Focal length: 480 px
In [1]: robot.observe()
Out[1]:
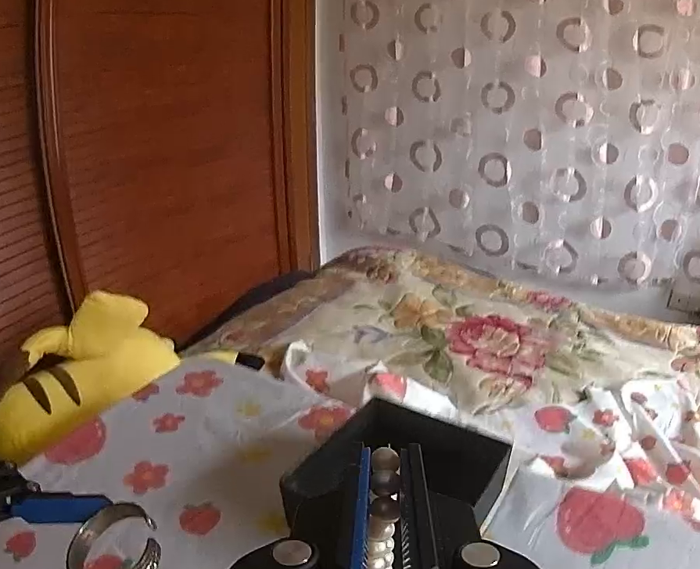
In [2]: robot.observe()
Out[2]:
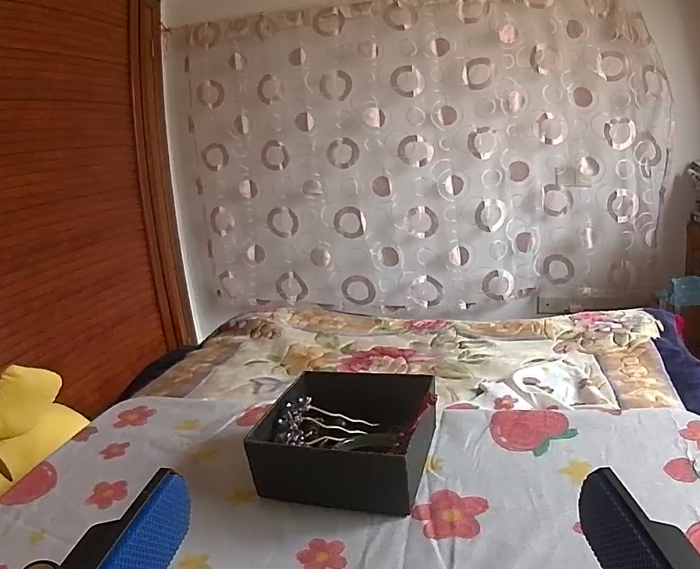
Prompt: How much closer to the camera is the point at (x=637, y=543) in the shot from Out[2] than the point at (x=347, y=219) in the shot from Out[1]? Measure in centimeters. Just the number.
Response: 237.3

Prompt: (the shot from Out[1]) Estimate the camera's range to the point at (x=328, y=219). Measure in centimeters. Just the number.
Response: 249.8

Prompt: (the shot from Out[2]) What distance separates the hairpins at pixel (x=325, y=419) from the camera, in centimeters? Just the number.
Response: 40.7

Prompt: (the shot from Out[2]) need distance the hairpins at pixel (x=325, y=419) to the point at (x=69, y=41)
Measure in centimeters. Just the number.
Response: 117.0

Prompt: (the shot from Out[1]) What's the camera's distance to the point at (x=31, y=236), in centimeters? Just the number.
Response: 79.2

